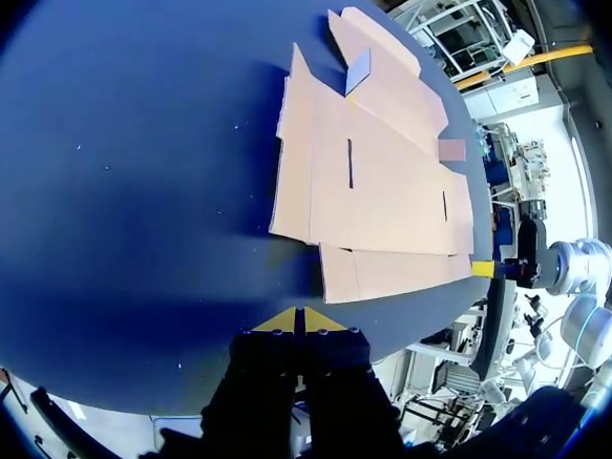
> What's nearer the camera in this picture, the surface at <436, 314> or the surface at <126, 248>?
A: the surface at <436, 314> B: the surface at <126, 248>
B: the surface at <126, 248>
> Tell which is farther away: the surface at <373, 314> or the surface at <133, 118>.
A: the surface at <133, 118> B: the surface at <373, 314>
B: the surface at <373, 314>
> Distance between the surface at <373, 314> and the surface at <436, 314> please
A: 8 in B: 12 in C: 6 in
C: 6 in
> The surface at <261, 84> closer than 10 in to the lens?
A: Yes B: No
A: Yes
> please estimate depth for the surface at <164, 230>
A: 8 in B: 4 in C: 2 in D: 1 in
B: 4 in
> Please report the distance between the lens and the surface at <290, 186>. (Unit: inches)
4 in
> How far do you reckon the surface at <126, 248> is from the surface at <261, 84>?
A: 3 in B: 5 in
B: 5 in
